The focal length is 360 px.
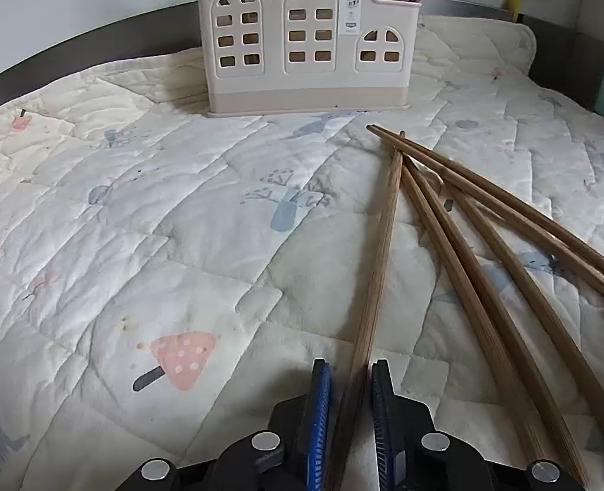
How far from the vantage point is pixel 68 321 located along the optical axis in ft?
0.49

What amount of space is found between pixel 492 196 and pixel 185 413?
0.628 feet

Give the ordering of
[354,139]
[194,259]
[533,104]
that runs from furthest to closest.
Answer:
1. [533,104]
2. [354,139]
3. [194,259]

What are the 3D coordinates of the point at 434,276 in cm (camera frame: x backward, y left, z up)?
(-15.7, -6.0, -1.4)

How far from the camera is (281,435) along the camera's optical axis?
0.09m

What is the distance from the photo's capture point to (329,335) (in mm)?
137

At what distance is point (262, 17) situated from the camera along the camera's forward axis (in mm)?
261

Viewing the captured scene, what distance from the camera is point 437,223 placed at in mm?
179

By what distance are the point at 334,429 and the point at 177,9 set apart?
40.5cm

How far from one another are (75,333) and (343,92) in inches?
11.05

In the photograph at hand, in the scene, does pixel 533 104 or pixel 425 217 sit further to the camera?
pixel 533 104

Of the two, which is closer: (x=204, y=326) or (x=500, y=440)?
(x=500, y=440)

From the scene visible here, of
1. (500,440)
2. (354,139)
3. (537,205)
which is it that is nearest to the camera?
(500,440)

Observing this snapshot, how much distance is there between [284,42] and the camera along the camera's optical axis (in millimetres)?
276

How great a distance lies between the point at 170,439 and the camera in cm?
10.7

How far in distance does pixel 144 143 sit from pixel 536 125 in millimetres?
380

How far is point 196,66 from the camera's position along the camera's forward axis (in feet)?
1.08

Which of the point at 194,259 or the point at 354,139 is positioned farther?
the point at 354,139

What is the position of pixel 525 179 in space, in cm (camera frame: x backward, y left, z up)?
(-22.2, -15.8, 5.2)

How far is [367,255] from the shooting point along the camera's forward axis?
6.66 inches

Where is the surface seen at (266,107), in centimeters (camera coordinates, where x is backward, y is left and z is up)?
(-31.6, 3.5, 12.6)

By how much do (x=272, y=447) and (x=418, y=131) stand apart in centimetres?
26.8

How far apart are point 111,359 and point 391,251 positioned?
0.451 ft
